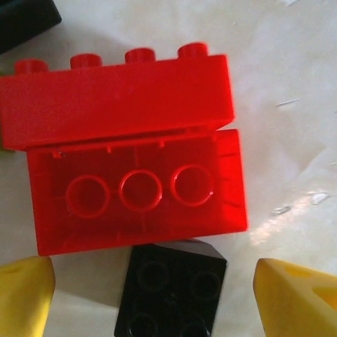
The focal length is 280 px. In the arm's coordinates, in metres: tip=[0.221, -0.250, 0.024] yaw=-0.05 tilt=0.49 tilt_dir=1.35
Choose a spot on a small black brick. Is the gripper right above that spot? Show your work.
Small black brick: pixel (171, 288)
Where the gripper would land: (154, 271)
Offset right in the picture ≈ 0.005 m
Offset up in the picture ≈ -0.003 m
Picture right, in the arm's axes = (cos(yaw), sin(yaw)) = (cos(-0.05), sin(-0.05)) = (0.999, -0.050)
Picture up, in the arm's axes = (-sin(yaw), cos(yaw)) = (0.050, 0.999)
Move = offset right * picture right + offset up * picture up = 0.005 * (0.999, -0.050) + (-0.003) * (0.050, 0.999) = (0.005, -0.003) m
New position = tip + move = (0.221, -0.250) + (0.005, -0.003) = (0.226, -0.253) m
Distance to move = sqrt(0.005^2 + (-0.003)^2) = 0.006 m
Lined up (within 0.02 m)? 0.006 < 0.02, so yes
